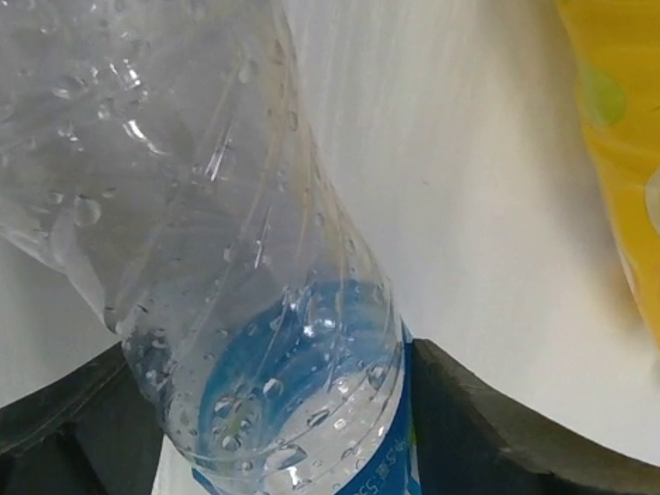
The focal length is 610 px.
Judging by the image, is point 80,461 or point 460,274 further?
point 460,274

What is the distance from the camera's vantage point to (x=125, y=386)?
0.375ft

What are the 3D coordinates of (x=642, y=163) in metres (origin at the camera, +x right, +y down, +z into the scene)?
(0.075, -0.020, 0.150)

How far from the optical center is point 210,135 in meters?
0.13

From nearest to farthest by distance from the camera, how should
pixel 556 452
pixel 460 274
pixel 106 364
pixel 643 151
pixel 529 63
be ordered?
pixel 556 452 → pixel 106 364 → pixel 643 151 → pixel 529 63 → pixel 460 274

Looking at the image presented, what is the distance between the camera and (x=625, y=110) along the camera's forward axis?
0.466ft

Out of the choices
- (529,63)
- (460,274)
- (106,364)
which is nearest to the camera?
(106,364)

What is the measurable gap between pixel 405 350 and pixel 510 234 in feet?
0.26

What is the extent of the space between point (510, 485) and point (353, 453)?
0.186 feet

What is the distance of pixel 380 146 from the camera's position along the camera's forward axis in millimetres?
169

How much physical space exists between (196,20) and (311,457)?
9.4cm

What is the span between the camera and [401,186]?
0.582 ft

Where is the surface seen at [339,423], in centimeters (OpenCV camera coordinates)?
(0.2, 3.6, 12.3)

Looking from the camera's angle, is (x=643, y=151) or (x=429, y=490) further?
(x=643, y=151)

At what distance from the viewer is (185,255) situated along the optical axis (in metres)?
0.12

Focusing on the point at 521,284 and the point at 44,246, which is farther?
the point at 521,284

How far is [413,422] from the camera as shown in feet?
0.45

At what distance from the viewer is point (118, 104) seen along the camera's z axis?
12.3 cm

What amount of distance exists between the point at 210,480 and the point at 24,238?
68 millimetres

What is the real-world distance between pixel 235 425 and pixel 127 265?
3.9 cm

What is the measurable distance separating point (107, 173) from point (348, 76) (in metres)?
0.07

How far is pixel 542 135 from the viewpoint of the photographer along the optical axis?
0.19 meters

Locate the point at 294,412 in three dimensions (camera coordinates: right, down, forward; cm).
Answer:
(-0.7, 3.3, 12.0)
